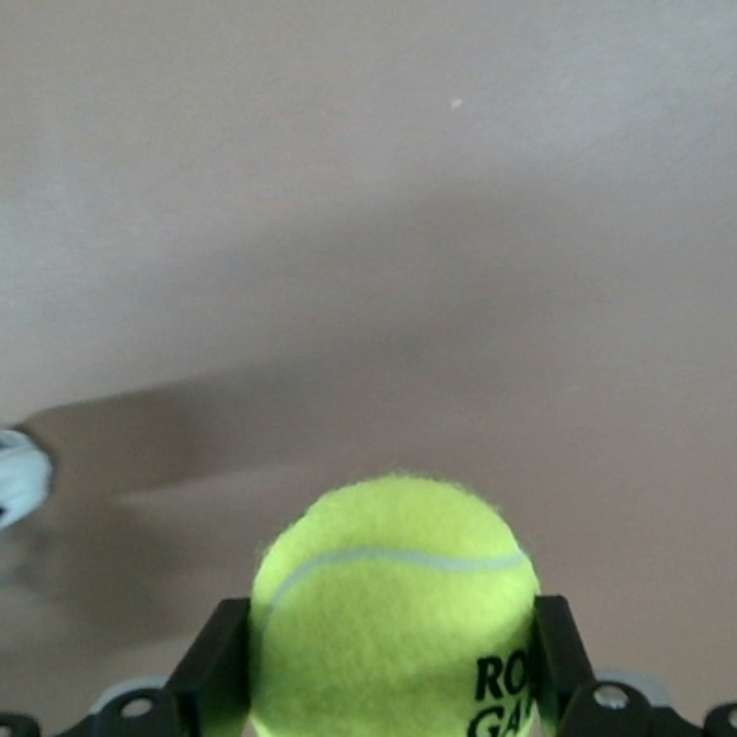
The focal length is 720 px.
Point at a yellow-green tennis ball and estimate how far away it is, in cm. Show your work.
Position in the image: (392, 602)
Edges: (251, 641), (530, 641)
Size in pixels = 530 - 251 = 279 px
Physical size ≈ 5.4 cm
Distance = focal length × physical size / size in pixels = 720 × 5.4 / 279 = 13.9 cm
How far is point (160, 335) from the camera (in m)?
0.537
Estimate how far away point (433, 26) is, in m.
0.454
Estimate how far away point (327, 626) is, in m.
0.130
